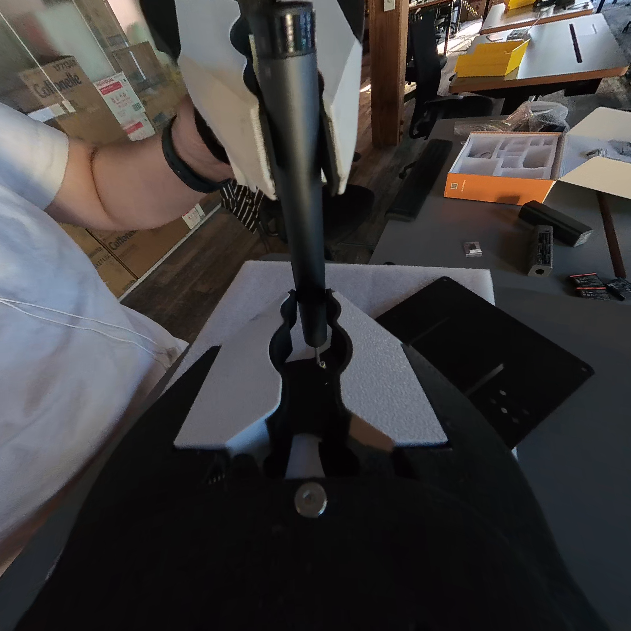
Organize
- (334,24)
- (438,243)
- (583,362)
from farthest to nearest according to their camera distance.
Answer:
1. (438,243)
2. (583,362)
3. (334,24)

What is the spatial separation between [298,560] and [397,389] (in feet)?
0.156

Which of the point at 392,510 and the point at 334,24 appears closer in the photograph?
the point at 392,510

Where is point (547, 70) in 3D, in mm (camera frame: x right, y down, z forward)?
(1206, -1274, 1375)

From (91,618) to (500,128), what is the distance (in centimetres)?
168.4

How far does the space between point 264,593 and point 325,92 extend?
125mm

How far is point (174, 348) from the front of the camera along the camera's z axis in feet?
1.135

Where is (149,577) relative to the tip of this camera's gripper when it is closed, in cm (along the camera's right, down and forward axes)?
(-2.4, 5.4, -11.2)

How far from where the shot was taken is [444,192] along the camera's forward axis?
3.071ft

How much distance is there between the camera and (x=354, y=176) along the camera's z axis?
2.677 metres

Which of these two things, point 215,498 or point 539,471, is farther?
point 539,471

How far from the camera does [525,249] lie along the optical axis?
732 mm

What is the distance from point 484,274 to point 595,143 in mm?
1095

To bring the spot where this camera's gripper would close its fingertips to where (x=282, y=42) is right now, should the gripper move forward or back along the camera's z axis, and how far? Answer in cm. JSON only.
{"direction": "back", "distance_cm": 8.7}

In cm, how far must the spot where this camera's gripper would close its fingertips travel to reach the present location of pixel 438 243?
79.3

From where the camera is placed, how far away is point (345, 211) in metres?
1.480

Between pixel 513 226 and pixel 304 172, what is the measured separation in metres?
0.954

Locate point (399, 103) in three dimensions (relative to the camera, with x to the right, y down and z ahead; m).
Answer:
(0.843, -2.126, 2.657)

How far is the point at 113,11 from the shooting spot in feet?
5.848

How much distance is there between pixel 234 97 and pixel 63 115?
99.12 inches

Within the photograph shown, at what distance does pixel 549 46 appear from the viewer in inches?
62.96

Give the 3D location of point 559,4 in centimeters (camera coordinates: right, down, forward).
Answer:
(213.2, -272.5, 231.6)

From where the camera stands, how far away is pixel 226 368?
0.279 feet

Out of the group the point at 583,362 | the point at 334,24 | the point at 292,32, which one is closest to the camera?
the point at 292,32

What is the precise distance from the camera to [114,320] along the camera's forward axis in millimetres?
282

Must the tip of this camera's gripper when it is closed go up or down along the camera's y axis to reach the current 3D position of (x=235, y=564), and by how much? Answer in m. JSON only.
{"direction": "down", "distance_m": 0.053}

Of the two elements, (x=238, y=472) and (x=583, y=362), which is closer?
(x=238, y=472)
